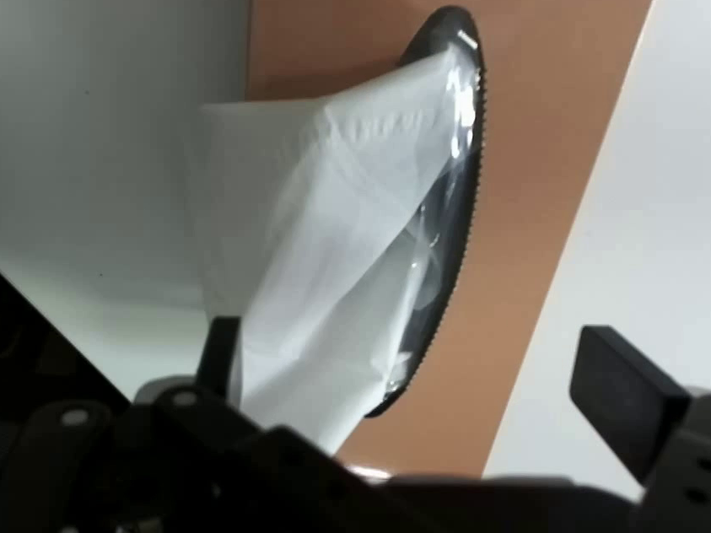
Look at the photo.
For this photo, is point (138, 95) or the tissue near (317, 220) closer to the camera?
the tissue near (317, 220)
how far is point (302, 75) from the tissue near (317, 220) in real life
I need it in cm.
around 4.5 cm
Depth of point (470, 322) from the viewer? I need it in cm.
around 23.6 cm
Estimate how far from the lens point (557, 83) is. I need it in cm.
around 19.2 cm
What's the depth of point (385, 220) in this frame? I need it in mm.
around 195 mm
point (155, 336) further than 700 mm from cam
no
